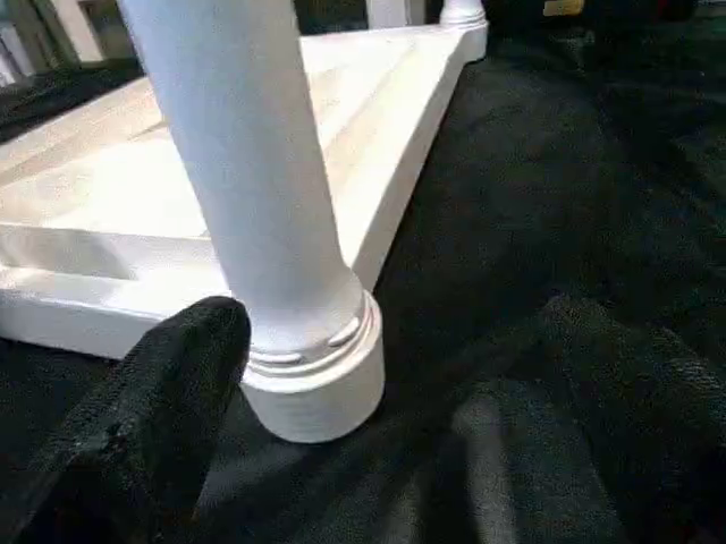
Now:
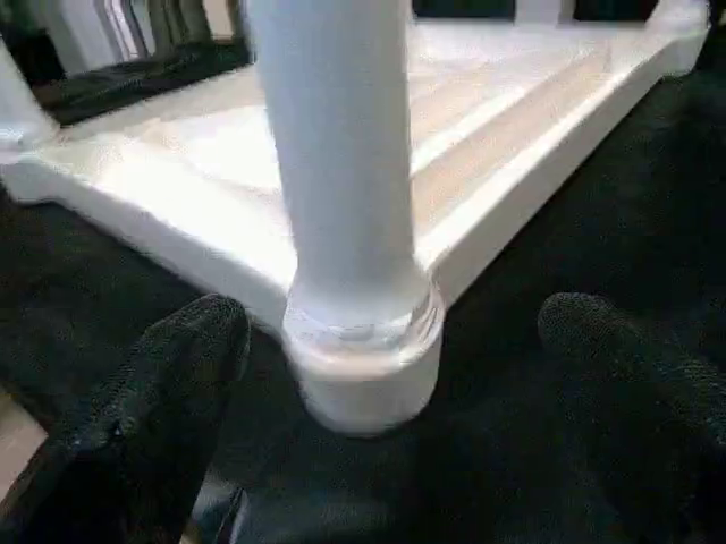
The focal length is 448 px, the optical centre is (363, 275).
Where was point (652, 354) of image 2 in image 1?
on the gripper
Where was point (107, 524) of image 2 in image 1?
on the gripper
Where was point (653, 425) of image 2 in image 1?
on the gripper
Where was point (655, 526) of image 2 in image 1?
on the gripper
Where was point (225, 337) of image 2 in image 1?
on the gripper
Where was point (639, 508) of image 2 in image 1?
on the gripper
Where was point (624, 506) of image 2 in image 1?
on the gripper
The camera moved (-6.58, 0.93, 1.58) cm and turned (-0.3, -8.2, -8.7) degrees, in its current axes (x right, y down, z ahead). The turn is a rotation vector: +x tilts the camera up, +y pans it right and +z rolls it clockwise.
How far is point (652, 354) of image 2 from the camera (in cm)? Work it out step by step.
Match in image 1: it moves with the camera, so can't triangulate
Depth ≈ 7.1 cm
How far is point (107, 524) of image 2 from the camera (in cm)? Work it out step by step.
Match in image 1: it moves with the camera, so can't triangulate
Depth ≈ 6.3 cm
